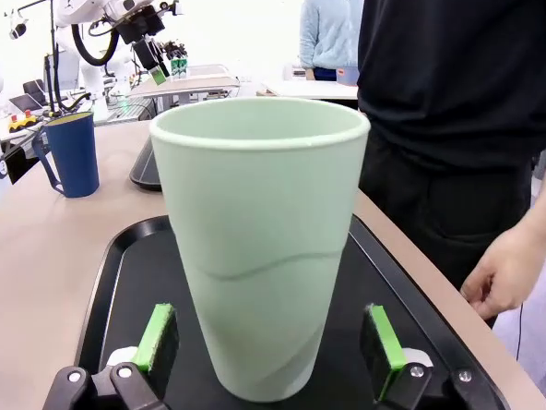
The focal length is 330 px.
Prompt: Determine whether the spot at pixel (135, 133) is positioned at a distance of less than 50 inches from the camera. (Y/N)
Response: Y

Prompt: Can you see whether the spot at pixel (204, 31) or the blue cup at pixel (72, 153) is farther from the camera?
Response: spot at pixel (204, 31)

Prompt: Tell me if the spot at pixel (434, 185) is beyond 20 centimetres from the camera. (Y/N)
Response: Y

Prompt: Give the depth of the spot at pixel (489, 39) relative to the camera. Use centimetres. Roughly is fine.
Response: 28

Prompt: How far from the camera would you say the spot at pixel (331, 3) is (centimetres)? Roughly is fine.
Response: 179

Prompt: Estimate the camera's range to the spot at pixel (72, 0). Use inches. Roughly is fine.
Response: 20

